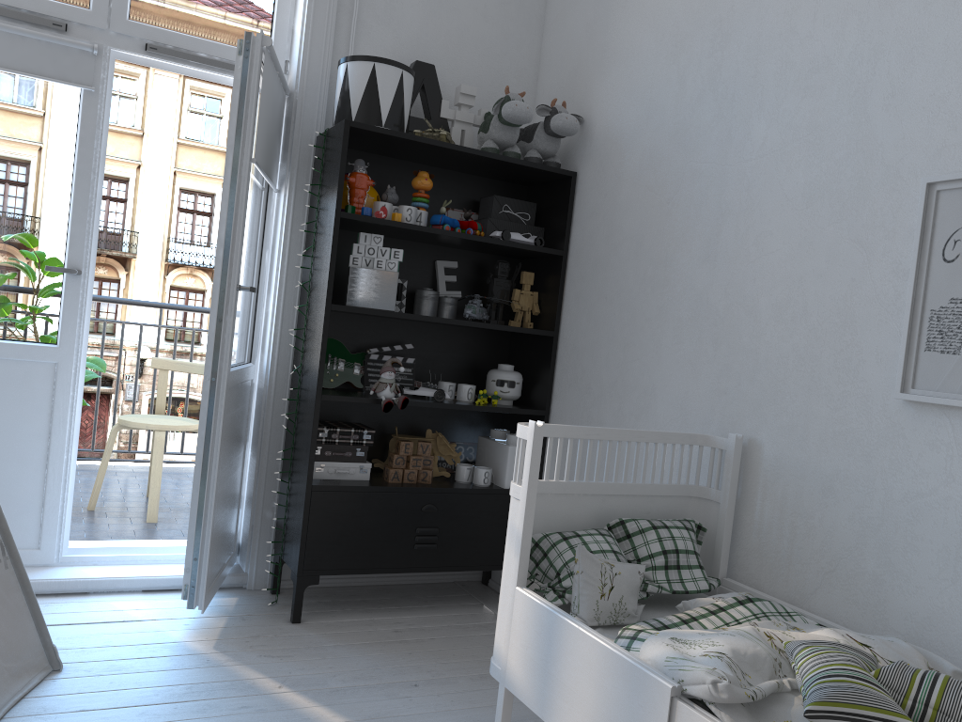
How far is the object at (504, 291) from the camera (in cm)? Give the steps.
Edge pixels: (508, 262), (490, 322)
Real span ≈ 24.6 cm
Span in the image = √((508 − 490)² + (322 − 262)²) = 63 px
Focal length ≈ 830 px
Distance from the camera = focal length × real span ÷ span in the image = 830 × 24.6 ÷ 63 = 324.1 cm
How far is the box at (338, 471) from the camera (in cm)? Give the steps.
Edge pixels: (313, 471), (370, 471)
Real span ≈ 20.5 cm
Span in the image = 370 − 313 = 57 px
Distance from the camera = focal length × real span ÷ span in the image = 830 × 20.5 ÷ 57 = 298.5 cm
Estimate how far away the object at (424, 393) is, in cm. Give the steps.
Edge pixels: (402, 389), (452, 398)
Real span ≈ 18.8 cm
Span in the image = √((452 − 402)² + (398 − 389)²) = 51 px
Distance from the camera = focal length × real span ÷ span in the image = 830 × 18.8 ÷ 51 = 306.0 cm
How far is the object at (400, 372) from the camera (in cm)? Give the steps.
Edge pixels: (364, 367), (413, 367)
Real span ≈ 18.6 cm
Span in the image = 413 − 364 = 49 px
Distance from the camera = focal length × real span ÷ span in the image = 830 × 18.6 ÷ 49 = 315.1 cm
